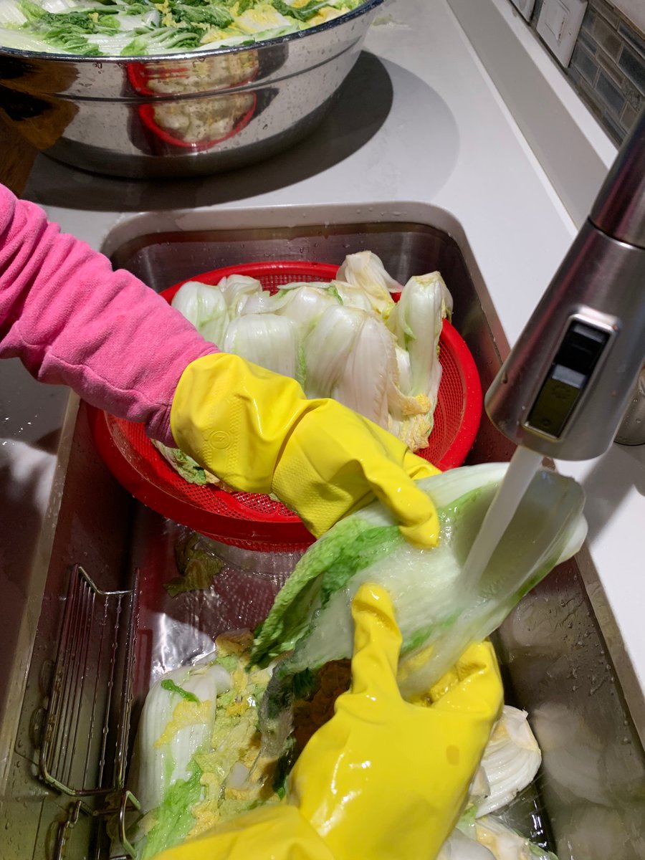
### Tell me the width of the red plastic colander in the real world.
approximately 33.0 centimeters

